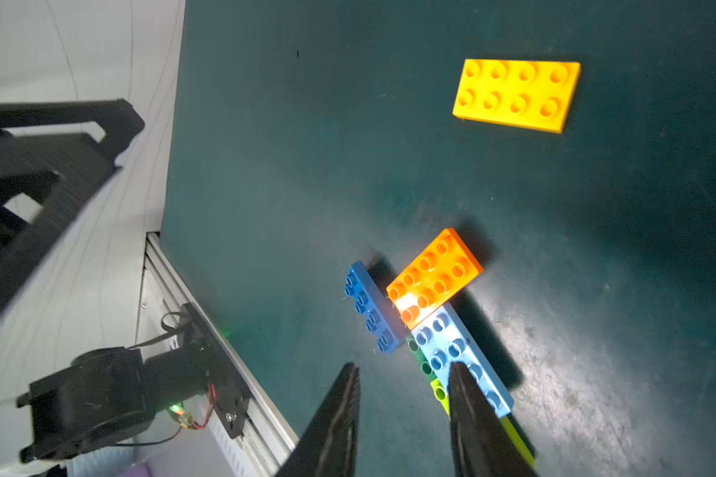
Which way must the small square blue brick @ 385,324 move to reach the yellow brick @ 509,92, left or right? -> right
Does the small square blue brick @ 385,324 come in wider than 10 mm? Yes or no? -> Yes.
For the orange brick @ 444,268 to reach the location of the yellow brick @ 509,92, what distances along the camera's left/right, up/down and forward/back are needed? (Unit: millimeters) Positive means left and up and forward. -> [-35, +98, -14]
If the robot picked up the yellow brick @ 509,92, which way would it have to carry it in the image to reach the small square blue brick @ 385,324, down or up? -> down
